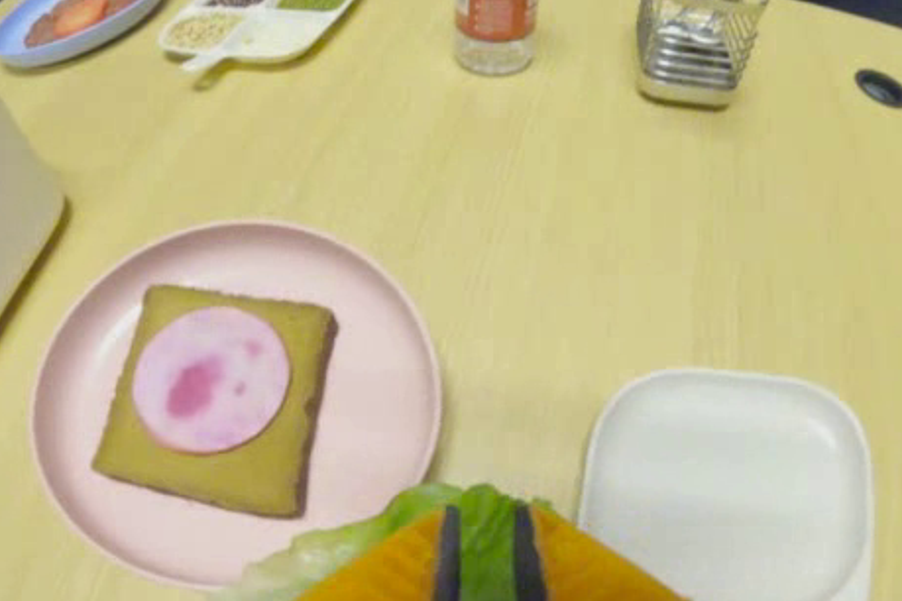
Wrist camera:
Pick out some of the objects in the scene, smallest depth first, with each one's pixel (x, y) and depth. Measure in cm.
pink ham slice: [211, 380], 25.0 cm
pink round plate: [382, 403], 27.4 cm

